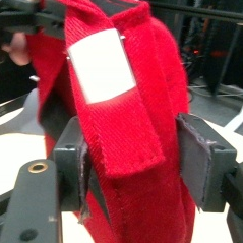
10 mm of clearance, enough for the blank white tag at (100, 64)?

No.

